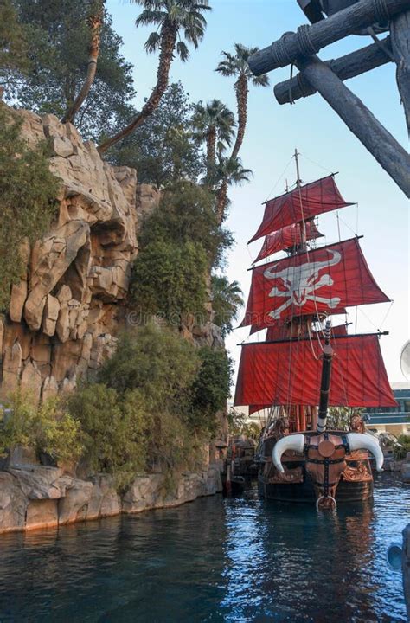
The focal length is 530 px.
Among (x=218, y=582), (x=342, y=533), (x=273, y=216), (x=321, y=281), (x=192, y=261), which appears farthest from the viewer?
(x=273, y=216)

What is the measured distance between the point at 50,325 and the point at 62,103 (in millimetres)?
18250

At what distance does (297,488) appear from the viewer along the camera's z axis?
81.6ft

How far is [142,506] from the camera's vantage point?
20.1m

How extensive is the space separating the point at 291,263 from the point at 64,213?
19.8 m

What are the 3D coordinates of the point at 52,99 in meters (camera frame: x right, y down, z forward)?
(-9.55, -13.22, 33.44)

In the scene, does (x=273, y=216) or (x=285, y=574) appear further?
(x=273, y=216)

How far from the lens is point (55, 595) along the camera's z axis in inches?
340

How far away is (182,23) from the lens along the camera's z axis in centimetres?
3009

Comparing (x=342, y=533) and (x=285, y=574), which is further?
(x=342, y=533)

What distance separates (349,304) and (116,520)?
71.4 ft

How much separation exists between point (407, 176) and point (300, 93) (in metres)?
1.91

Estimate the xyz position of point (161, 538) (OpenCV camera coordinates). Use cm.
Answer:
(-115, 598, 1409)

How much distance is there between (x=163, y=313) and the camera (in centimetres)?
2764

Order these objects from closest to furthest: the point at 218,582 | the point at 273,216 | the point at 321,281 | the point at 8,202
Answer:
the point at 218,582
the point at 8,202
the point at 321,281
the point at 273,216

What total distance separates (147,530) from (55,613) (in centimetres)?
787

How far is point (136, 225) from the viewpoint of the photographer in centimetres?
3025

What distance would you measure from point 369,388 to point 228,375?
882cm

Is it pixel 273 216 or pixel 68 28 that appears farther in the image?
pixel 273 216

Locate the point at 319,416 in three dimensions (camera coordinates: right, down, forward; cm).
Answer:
(485, 445, 2262)

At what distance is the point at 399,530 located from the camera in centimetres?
1501

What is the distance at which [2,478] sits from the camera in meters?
15.4

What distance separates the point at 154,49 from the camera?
104 ft
